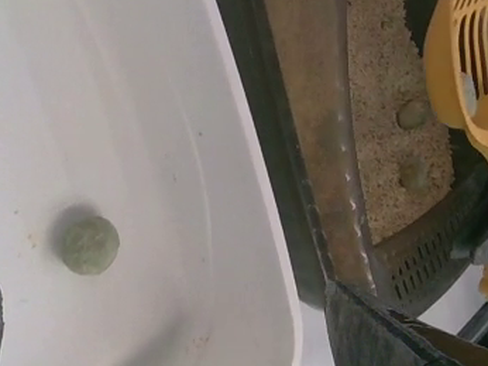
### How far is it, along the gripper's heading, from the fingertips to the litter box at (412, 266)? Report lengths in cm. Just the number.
15

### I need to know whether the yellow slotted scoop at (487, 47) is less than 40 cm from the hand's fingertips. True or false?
True.

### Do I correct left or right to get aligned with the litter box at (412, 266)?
right

